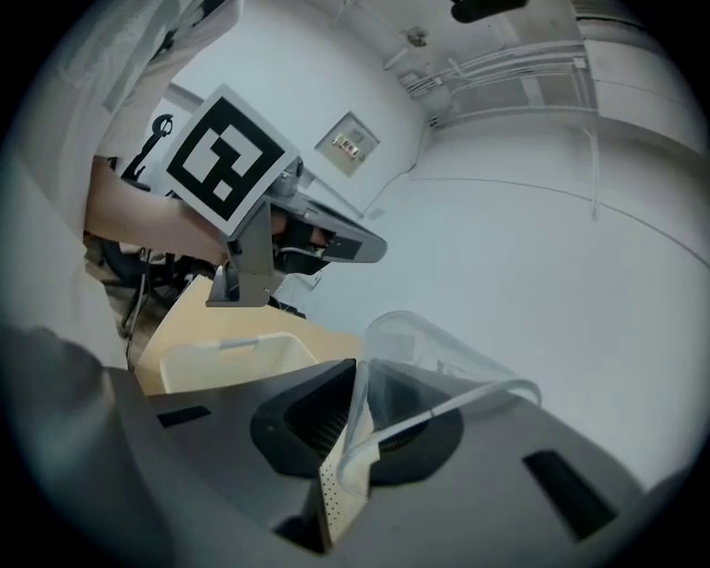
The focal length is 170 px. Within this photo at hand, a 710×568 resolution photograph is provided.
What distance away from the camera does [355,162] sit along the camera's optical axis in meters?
1.531

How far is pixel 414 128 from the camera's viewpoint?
1.530m

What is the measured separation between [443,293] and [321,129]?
5.842 feet

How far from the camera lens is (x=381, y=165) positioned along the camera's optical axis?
162.9 centimetres

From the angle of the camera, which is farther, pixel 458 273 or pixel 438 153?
pixel 438 153

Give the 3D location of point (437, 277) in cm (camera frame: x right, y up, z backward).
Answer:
(50.0, 2.0, -100.1)

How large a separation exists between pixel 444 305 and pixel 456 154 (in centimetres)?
149.1

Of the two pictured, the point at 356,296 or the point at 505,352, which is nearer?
the point at 505,352

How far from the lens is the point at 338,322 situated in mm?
1523

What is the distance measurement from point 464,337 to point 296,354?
792mm

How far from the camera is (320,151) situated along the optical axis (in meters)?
1.366

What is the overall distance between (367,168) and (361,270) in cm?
110.7

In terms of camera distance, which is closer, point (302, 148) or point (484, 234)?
point (484, 234)

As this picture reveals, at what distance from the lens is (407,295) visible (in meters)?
1.120

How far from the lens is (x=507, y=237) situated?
0.740 meters

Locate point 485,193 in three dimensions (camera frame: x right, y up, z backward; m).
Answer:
(0.890, 0.614, -0.932)

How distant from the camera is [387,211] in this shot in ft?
5.617
